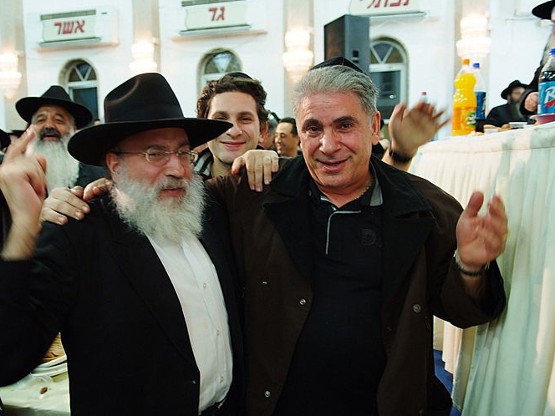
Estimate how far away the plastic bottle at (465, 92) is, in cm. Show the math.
Opposite edges: (467, 58), (462, 135)
True span ≈ 32.0 cm
Span in the image = √((467 − 462)² + (135 − 58)²) = 77 px
Focal length ≈ 480 px
Depth = focal length × true span ÷ span in the image = 480 × 32.0 ÷ 77 = 199.5 cm
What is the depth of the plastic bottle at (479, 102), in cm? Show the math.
Opposite edges: (478, 62), (481, 133)
True span ≈ 31.8 cm
Span in the image = √((481 − 478)² + (133 − 62)²) = 71 px
Depth = focal length × true span ÷ span in the image = 480 × 31.8 ÷ 71 = 215.0 cm
